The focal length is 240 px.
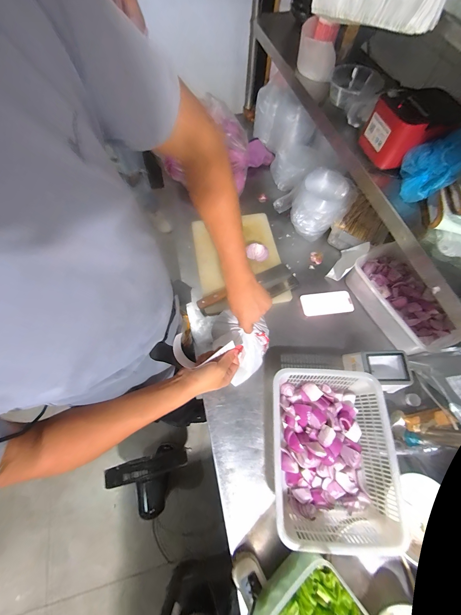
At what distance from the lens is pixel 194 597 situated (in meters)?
0.806

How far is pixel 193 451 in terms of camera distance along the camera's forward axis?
1.242m

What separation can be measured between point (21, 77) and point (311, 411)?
0.676 meters

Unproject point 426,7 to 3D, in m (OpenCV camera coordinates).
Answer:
(0.271, -0.416, 0.337)

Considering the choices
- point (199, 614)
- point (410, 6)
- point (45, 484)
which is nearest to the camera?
point (410, 6)

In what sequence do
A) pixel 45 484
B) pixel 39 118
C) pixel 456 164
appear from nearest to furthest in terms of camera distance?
pixel 39 118 < pixel 456 164 < pixel 45 484

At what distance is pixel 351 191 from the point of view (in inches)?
29.94

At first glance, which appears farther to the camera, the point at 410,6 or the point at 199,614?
the point at 199,614

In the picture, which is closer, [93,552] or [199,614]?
[199,614]

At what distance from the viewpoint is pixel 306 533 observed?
0.471 m

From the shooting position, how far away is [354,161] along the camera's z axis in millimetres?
578

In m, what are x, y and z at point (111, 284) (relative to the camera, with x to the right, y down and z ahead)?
(-0.129, -0.025, 0.263)

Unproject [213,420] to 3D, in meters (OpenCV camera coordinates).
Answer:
(-0.043, 0.292, 0.628)

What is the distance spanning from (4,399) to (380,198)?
0.695 metres

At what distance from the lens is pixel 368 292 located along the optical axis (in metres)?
0.713

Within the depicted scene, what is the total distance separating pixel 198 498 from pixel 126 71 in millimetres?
1414

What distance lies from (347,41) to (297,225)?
47.2cm

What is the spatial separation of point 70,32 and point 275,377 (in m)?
0.593

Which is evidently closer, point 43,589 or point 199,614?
point 199,614

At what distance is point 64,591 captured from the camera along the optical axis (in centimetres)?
98.7

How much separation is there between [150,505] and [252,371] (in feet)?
2.648

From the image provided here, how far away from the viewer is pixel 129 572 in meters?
0.958

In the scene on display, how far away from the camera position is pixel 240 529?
0.529m
